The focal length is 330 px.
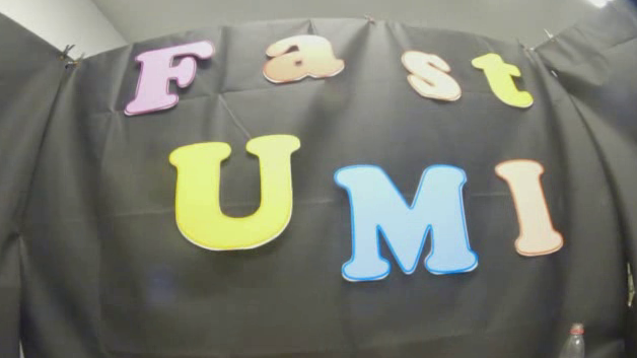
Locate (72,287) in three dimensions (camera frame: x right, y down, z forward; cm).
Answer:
(-68.4, 30.9, 66.4)

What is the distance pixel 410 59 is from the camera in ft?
3.423

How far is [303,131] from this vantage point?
0.894 meters

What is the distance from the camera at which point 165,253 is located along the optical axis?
73.3 cm

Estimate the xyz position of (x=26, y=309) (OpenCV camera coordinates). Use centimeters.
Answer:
(-87.0, 38.9, 59.9)

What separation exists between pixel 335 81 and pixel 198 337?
906 mm

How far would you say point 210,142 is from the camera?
0.864m

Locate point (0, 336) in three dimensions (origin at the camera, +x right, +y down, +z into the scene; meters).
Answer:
(-0.831, 0.409, 0.438)

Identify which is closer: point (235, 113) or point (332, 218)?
point (332, 218)

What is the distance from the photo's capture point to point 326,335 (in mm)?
686

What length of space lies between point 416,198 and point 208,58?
32.48 inches

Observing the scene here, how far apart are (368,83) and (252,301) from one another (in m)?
0.793

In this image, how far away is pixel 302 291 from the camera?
2.373 feet

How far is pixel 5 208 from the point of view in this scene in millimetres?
622

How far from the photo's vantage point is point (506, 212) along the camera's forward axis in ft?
2.770

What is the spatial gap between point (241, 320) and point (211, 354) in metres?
0.128

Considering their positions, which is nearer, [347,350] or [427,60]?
[347,350]

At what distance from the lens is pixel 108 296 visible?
67.1cm

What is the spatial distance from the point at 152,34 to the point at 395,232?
96.72 inches

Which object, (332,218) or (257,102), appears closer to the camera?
(332,218)

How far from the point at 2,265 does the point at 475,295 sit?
1.317 metres
